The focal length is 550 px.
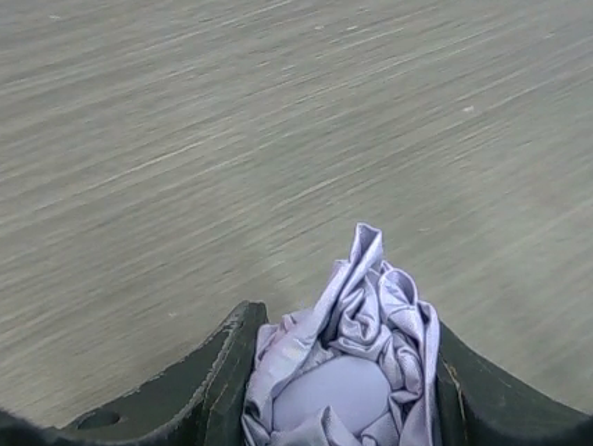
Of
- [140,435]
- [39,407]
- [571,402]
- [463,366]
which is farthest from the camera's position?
[571,402]

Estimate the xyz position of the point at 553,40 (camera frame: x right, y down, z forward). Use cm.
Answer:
(18.4, -13.0, 37.9)

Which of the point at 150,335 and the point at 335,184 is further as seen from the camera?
the point at 335,184

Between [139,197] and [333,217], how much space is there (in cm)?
10.4

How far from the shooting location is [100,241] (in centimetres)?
28.6

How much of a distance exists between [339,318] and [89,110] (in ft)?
0.805

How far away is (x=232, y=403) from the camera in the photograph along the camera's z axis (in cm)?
9.5

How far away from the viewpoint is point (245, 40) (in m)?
0.341

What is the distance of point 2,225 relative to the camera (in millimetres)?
282

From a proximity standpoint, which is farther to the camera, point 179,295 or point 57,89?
point 57,89

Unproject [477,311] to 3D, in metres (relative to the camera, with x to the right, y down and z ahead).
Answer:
(0.102, 0.050, 0.299)

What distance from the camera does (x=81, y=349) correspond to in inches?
10.46

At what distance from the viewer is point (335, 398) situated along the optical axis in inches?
3.94

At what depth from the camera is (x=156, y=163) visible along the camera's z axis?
305 millimetres

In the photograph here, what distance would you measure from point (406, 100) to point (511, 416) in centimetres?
29.2

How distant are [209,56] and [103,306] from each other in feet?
0.514

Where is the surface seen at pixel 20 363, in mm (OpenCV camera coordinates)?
(-127, 65, 260)

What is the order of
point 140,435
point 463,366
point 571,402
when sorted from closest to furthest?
point 140,435 → point 463,366 → point 571,402

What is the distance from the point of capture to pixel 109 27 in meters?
0.331

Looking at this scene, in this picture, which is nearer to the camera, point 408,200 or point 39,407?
point 39,407

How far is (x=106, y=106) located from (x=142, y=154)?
35mm

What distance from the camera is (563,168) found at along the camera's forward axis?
0.342 metres

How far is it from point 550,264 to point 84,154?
272mm
